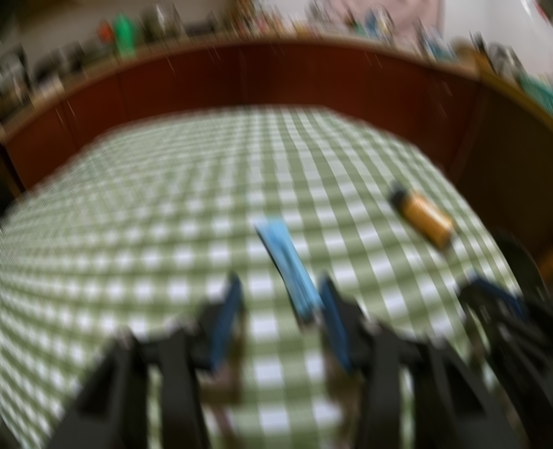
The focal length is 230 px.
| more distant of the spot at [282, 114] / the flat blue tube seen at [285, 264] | The spot at [282, 114] |
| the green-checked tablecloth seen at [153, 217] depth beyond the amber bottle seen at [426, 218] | 32 mm |
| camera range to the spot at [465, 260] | 142 mm |
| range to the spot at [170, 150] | 299 mm |
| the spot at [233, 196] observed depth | 203 mm |
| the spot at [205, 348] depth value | 68 mm |
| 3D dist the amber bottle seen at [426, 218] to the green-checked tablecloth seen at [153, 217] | 238 mm |
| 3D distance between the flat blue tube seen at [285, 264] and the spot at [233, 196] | 91 mm |
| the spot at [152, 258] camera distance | 157 mm |
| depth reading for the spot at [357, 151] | 257 mm |
